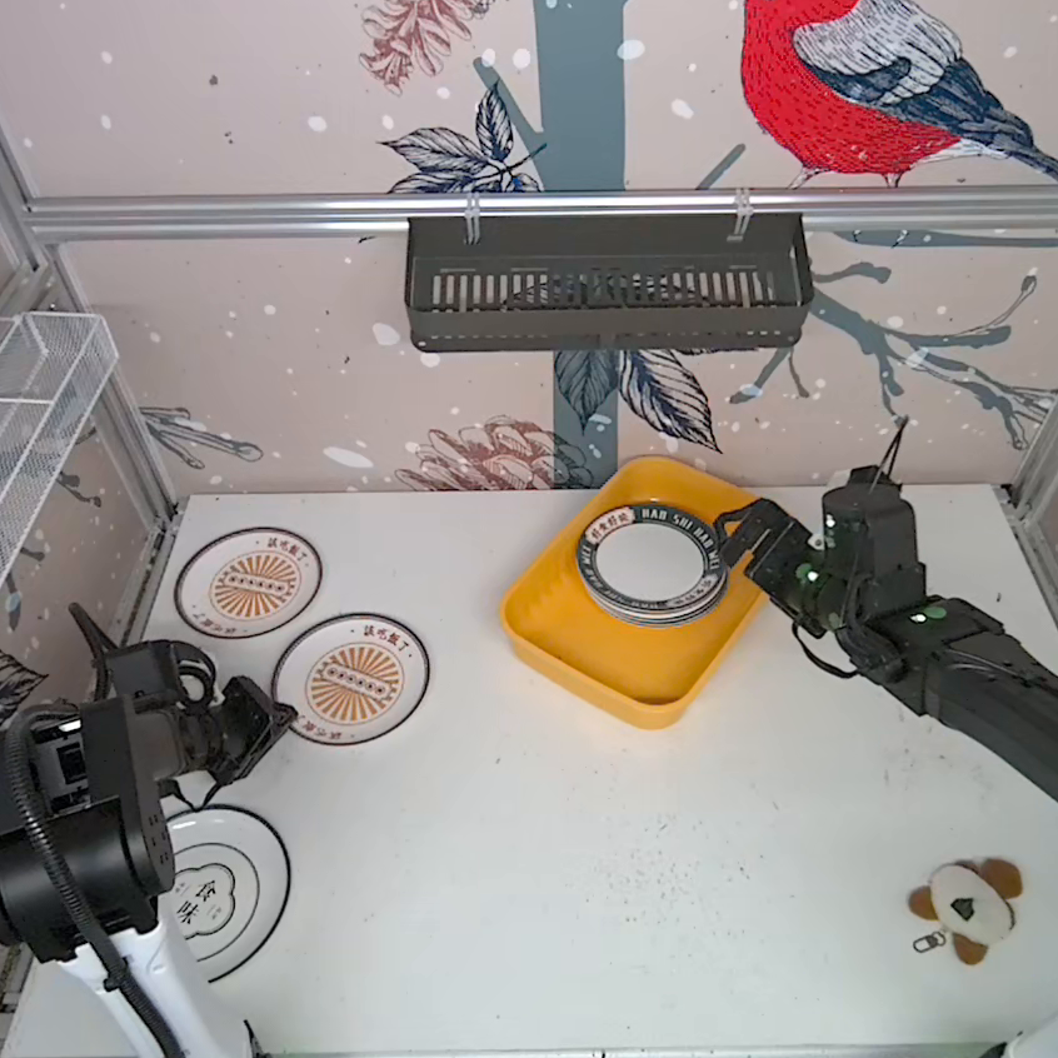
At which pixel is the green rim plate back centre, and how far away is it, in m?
(635, 615), 1.051 m
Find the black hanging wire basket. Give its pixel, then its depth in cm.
(513, 284), 95.2 cm
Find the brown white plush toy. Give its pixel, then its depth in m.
(972, 902), 0.845 m
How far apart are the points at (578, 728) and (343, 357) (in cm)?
52.9
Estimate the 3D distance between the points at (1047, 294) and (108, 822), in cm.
107.7
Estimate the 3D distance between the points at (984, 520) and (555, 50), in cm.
79.3
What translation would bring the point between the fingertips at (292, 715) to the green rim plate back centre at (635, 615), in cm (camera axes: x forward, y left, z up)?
3.9, -38.6, 11.0
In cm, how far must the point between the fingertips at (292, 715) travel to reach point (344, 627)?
12.6
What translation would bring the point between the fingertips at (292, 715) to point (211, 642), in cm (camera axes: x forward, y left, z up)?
5.9, 11.1, 7.8
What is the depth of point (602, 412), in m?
1.175
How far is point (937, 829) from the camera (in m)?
0.928
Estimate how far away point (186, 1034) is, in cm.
59.3
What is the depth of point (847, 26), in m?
0.846
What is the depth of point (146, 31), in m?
0.874
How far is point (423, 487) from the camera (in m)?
1.255
